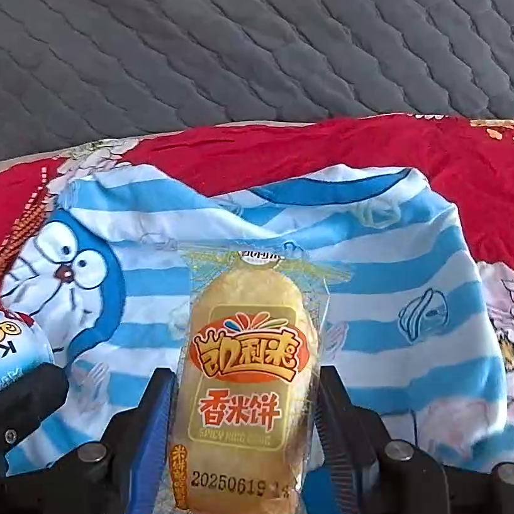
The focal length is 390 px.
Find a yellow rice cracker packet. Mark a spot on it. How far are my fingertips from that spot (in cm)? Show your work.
Where the fingertips would meet: at (251, 384), depth ≈ 12.9 cm
Yellow rice cracker packet: at (245, 387), depth ≈ 10.1 cm
Forward = object depth - fingertip depth = 10.1 - 12.9 = -2.8 cm
Right of the fingertips ≈ -0.2 cm
Down from the fingertips ≈ -0.7 cm
Total distance = sqrt(forward^2 + right^2 + down^2) = sqrt((-2.8)^2 + (-0.2)^2 + (-0.7)^2) = 2.9 cm
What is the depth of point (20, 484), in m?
0.065
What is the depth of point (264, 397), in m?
0.099
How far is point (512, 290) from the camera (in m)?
0.220
